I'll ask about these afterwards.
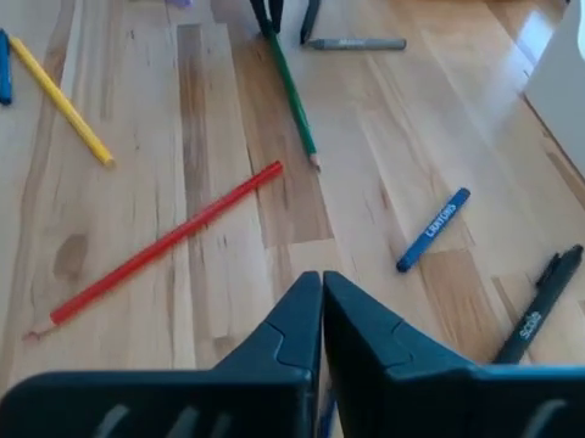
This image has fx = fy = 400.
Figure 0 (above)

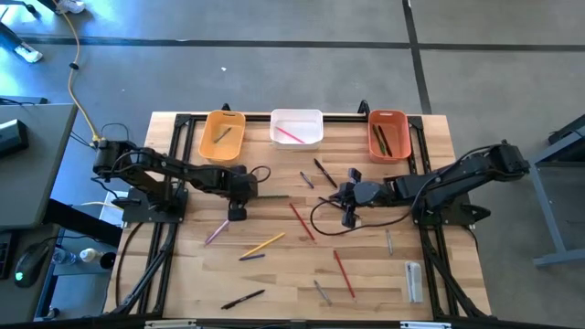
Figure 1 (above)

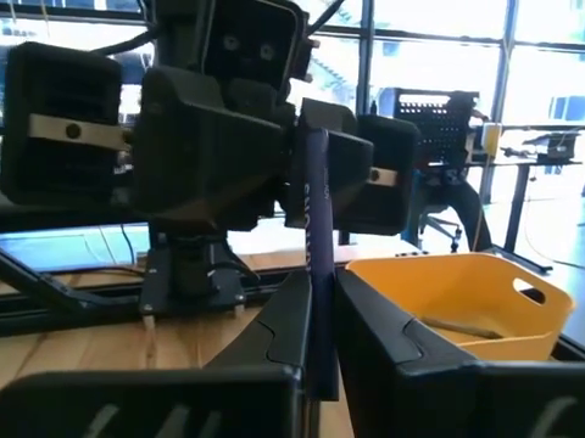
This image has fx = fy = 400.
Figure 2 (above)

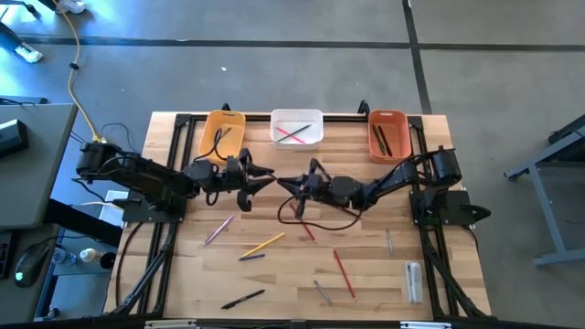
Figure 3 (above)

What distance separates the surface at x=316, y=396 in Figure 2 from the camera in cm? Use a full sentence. Seen from the camera, the surface at x=316, y=396 in Figure 2 lies at a depth of 9.7 centimetres.
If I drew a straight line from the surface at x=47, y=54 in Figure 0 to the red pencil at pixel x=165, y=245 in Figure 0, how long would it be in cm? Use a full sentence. Measured point to point, the surface at x=47, y=54 in Figure 0 and the red pencil at pixel x=165, y=245 in Figure 0 are 20.8 centimetres apart.
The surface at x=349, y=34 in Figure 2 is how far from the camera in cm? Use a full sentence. The depth of the surface at x=349, y=34 in Figure 2 is 347.8 centimetres.
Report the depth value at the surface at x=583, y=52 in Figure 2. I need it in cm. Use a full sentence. Looking through the camera, the surface at x=583, y=52 in Figure 2 is about 421.6 centimetres away.
